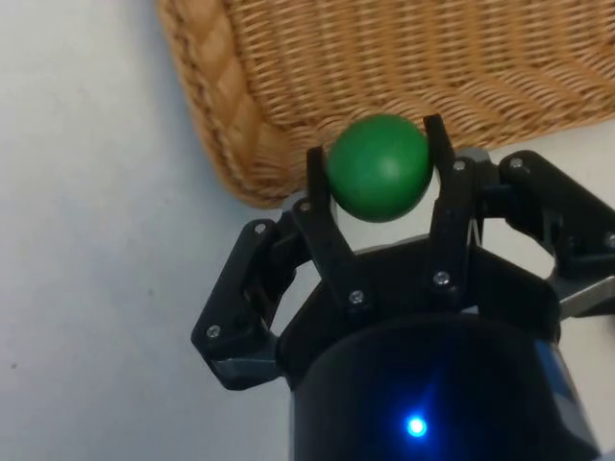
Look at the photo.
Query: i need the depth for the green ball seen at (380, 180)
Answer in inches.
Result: 7.7 inches or so.
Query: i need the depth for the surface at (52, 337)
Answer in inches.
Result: 16.2 inches or so.
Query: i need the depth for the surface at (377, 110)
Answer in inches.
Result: 14.3 inches or so.
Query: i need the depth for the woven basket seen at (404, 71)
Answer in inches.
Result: 14.1 inches or so.
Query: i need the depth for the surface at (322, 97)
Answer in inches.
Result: 14.1 inches or so.
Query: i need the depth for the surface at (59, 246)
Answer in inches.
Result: 15.1 inches or so.
